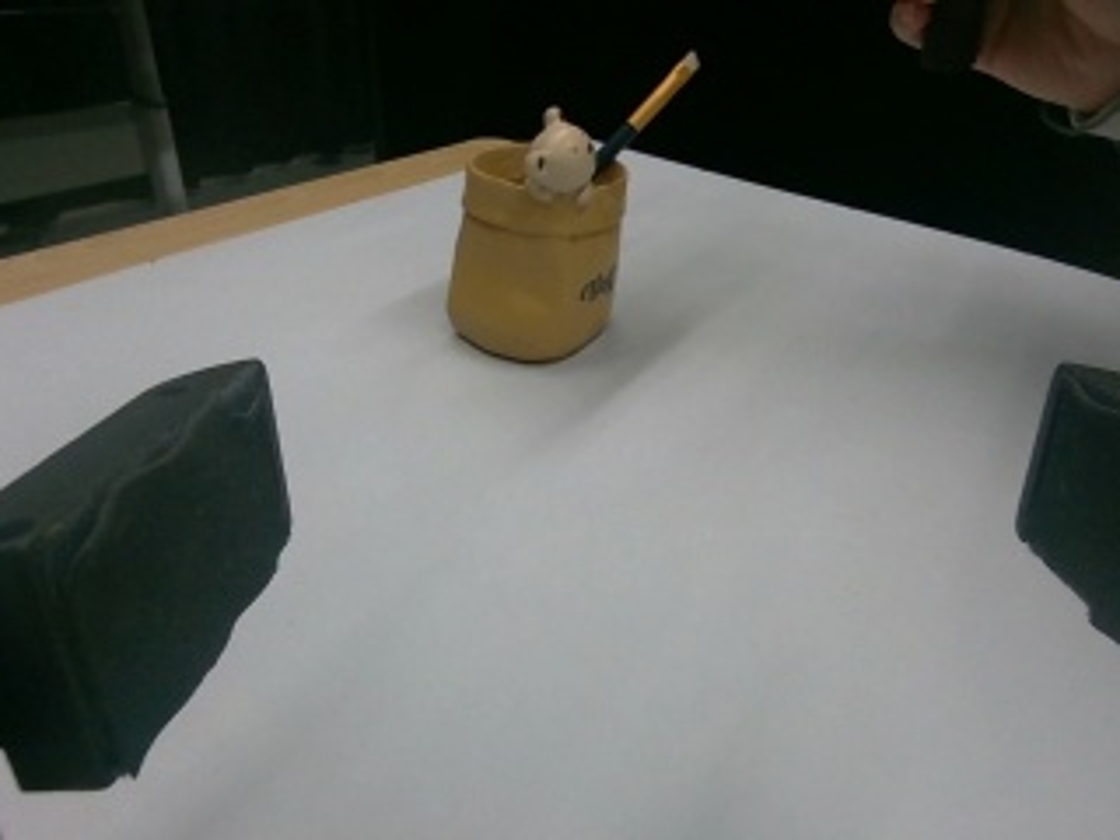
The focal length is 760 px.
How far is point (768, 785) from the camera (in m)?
0.186
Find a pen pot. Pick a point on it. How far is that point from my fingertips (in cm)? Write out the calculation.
Where the fingertips would meet: at (667, 463), depth ≈ 11.2 cm
Pen pot: at (533, 271), depth ≈ 32.2 cm
Ahead = object depth - fingertip depth = 32.2 - 11.2 = 21.0 cm
Right of the fingertips ≈ -3.7 cm
Down from the fingertips ≈ -6.9 cm
Total distance = √(ahead² + right² + down²) = √(21.0² + (-3.7)² + (-6.9)²) = 22.4 cm
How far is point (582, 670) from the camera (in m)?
0.209
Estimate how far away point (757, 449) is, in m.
0.307
